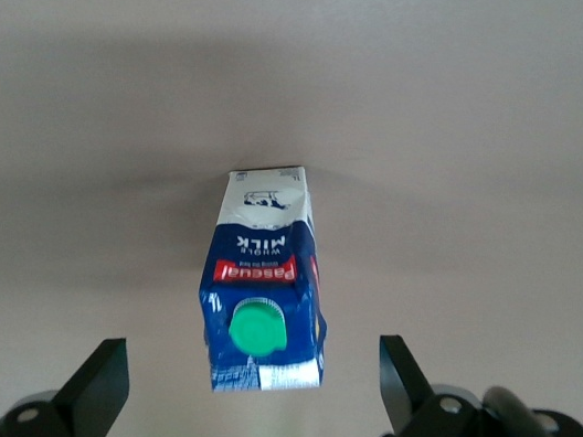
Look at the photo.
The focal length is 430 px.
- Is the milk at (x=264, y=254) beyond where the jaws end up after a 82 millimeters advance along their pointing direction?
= Yes.
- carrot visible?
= No.
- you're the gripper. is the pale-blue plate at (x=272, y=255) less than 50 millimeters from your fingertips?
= Pale-blue plate not visible.
